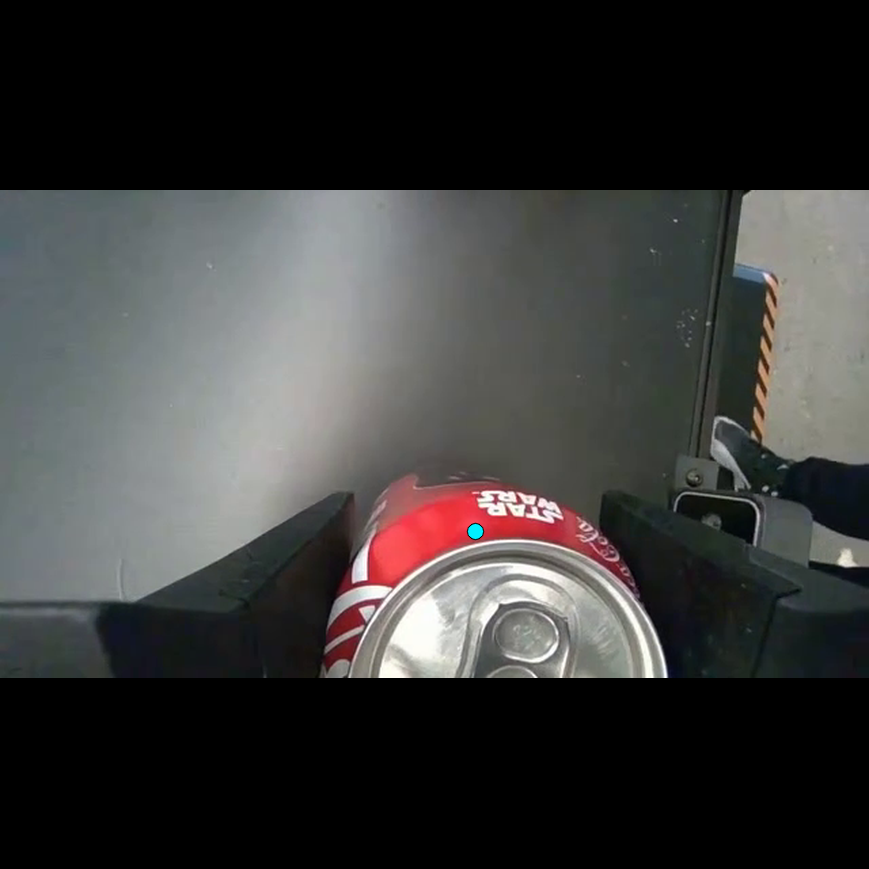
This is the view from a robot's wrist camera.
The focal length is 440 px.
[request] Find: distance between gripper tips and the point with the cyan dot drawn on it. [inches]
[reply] I estimate 1.4 inches.
